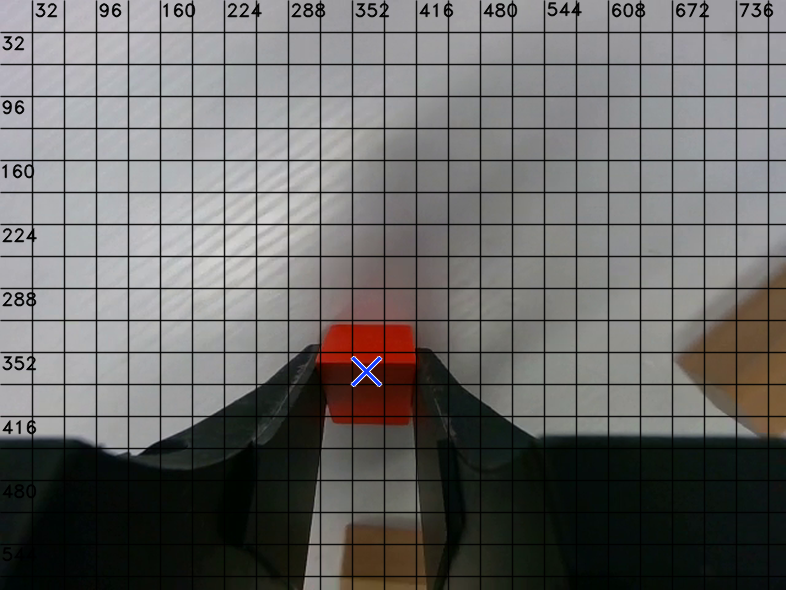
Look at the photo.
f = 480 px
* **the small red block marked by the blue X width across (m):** 0.023
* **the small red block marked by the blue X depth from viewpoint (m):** 0.125
